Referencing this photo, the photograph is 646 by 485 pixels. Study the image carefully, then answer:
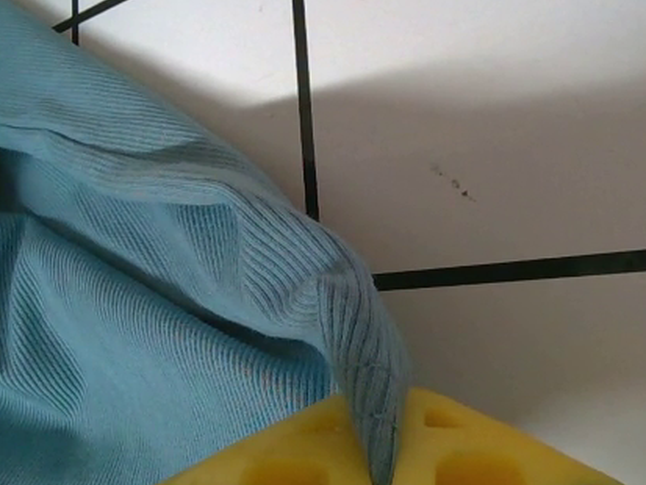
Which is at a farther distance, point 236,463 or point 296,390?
point 296,390

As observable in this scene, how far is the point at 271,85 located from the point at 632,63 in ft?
0.295

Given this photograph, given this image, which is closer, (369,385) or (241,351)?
(369,385)

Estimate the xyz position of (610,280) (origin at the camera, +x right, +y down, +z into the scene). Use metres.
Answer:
(0.054, 0.007, 0.112)

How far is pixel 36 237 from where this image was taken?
0.196 metres

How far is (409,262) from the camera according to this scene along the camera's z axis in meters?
0.138

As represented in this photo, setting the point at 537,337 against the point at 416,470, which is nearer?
the point at 416,470

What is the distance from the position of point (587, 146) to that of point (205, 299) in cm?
10.0

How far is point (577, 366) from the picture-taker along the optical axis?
116 mm

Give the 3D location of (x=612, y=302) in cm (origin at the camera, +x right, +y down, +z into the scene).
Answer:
(5.4, 1.1, 11.2)

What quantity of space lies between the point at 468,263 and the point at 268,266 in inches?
1.74

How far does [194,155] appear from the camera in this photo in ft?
0.542

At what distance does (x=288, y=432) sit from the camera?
0.080 metres

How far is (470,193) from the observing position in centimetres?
13.0

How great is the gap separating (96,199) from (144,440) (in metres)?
0.070

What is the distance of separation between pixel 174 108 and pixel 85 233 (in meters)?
0.048

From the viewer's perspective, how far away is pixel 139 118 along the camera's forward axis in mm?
175

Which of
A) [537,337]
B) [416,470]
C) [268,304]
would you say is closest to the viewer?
[416,470]

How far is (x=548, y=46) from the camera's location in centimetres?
11.9

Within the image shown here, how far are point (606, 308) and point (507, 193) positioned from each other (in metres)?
0.030

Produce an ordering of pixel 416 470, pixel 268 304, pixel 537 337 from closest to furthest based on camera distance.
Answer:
pixel 416 470, pixel 537 337, pixel 268 304

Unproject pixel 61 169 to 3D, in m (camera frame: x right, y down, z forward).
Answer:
(-0.078, -0.022, 0.189)

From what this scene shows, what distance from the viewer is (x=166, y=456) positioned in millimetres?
171
